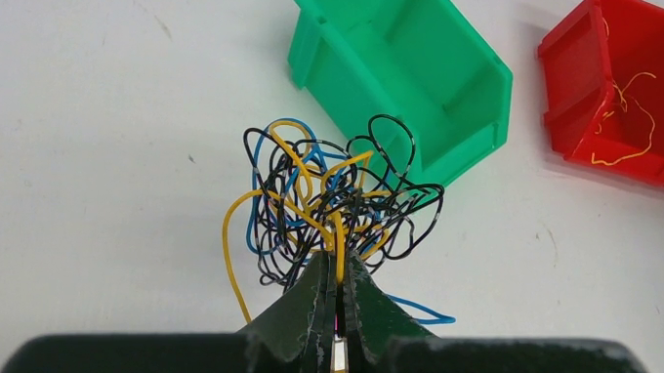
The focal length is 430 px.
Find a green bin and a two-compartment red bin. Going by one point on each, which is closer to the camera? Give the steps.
Green bin: pixel (390, 56), depth ≈ 40.0 cm
Two-compartment red bin: pixel (631, 124), depth ≈ 44.4 cm
Depths: 40.0 < 44.4
Closer to the camera: green bin
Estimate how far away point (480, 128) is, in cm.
36.8
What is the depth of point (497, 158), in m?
0.402
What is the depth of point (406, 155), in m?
0.292
